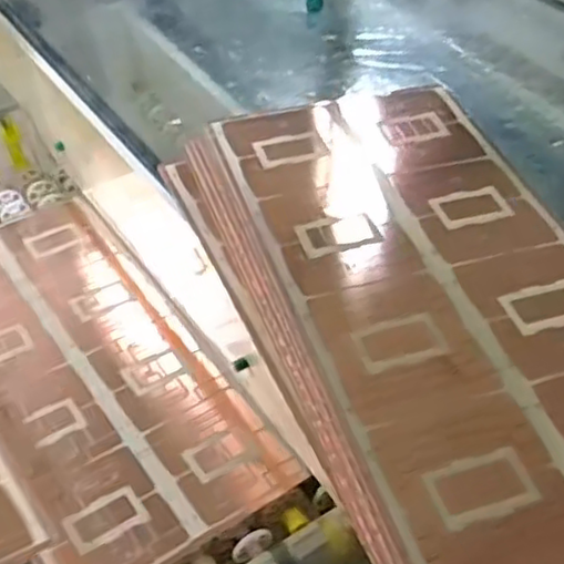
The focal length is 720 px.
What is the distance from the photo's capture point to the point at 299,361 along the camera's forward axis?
1.650ft

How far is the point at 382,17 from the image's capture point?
0.927m

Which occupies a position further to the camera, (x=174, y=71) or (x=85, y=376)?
(x=174, y=71)

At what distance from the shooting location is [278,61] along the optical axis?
0.893m

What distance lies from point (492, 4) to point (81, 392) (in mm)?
768

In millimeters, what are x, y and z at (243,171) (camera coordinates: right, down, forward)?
(-32, -92, 644)

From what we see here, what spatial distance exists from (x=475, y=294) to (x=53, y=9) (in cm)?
82.9

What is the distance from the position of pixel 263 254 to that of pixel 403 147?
229 millimetres

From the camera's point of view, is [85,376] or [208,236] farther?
[85,376]

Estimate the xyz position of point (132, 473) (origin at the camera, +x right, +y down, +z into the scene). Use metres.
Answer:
(-0.136, 0.176, 0.653)

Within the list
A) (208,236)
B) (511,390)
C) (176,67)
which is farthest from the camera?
(176,67)

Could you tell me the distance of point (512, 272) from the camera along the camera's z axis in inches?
21.99

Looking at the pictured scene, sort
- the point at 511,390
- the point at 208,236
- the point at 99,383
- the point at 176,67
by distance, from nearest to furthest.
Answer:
the point at 511,390, the point at 208,236, the point at 99,383, the point at 176,67

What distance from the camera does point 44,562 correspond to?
0.585 m

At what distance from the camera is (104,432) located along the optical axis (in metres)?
0.688

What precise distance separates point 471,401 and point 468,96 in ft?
1.615

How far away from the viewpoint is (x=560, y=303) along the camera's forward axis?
1.741 feet

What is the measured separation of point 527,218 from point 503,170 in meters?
0.071

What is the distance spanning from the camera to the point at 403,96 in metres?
0.762

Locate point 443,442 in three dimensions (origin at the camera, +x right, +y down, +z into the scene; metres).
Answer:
(0.102, 0.101, 0.442)

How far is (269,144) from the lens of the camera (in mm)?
685

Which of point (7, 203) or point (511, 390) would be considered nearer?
point (511, 390)

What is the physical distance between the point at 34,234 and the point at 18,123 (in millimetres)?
199
